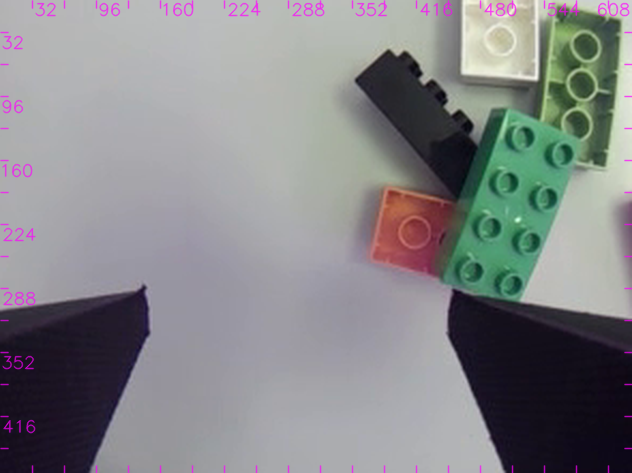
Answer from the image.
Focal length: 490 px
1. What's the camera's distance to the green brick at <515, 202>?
155 millimeters.
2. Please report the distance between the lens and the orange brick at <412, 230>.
192 millimeters.
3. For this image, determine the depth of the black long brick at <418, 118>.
175 millimeters.
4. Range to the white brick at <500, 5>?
169 millimeters.
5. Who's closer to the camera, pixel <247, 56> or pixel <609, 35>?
Pixel <609, 35>.
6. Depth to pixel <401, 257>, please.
194 millimeters.
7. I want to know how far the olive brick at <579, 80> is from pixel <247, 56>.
153 millimeters.
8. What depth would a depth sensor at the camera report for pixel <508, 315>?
87 millimeters.
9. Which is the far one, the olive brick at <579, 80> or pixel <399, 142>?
Pixel <399, 142>.
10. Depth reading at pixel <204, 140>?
237 millimeters.
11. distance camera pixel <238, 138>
231 millimeters.
